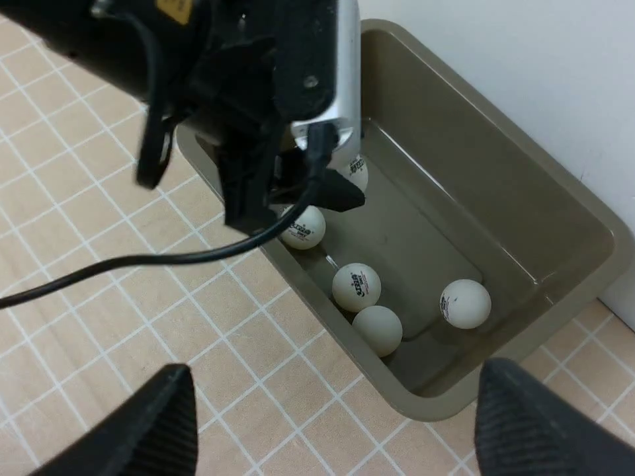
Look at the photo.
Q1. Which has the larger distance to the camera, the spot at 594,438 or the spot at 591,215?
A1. spot at 591,215

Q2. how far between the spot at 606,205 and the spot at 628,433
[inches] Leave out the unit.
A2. 6.9

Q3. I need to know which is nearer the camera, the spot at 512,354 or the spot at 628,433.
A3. spot at 512,354

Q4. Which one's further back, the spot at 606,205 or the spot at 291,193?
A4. spot at 606,205

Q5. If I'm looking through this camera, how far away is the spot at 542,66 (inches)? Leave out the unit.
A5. 17.3

